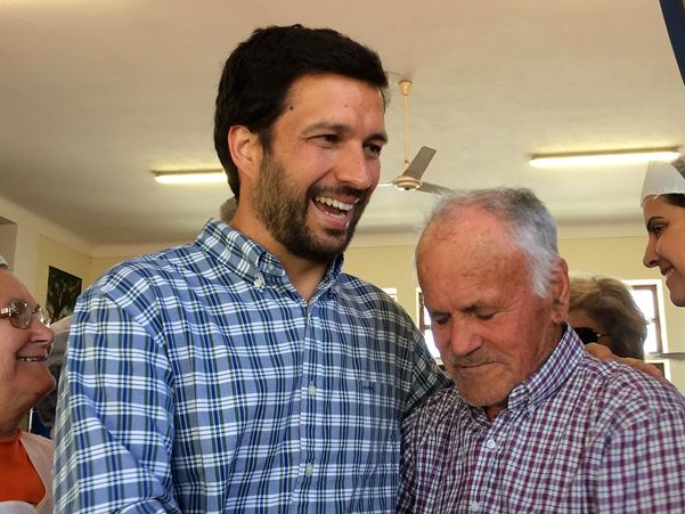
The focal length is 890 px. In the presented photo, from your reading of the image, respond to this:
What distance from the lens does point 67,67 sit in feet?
21.1

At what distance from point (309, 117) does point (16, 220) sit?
9351mm

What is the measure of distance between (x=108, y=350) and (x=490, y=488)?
0.67 m

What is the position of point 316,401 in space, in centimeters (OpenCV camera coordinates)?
(-5, 26, 159)

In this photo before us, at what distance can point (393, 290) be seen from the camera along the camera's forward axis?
11.7m

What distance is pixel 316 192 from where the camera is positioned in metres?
1.63

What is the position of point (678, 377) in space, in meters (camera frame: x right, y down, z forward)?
(4.07, 1.46, 10.61)

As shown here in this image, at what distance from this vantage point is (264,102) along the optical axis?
168 centimetres

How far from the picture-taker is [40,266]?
36.2ft

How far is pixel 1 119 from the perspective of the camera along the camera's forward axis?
7489 millimetres

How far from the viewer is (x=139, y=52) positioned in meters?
6.12

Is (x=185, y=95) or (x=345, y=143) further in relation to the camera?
(x=185, y=95)

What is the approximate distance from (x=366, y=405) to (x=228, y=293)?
1.11 feet

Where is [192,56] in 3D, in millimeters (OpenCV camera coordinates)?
(-1022, -1366, 6143)

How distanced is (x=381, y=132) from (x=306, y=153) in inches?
6.3

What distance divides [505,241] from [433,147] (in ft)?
21.5

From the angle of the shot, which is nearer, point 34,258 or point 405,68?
point 405,68

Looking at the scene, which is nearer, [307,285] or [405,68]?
[307,285]

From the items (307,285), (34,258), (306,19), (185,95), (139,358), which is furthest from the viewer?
(34,258)

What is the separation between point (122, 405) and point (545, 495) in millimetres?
687

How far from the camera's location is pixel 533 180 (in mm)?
9018

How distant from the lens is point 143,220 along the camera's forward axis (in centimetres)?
1088

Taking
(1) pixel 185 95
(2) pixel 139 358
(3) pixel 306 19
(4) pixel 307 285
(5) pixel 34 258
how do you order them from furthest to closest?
(5) pixel 34 258
(1) pixel 185 95
(3) pixel 306 19
(4) pixel 307 285
(2) pixel 139 358
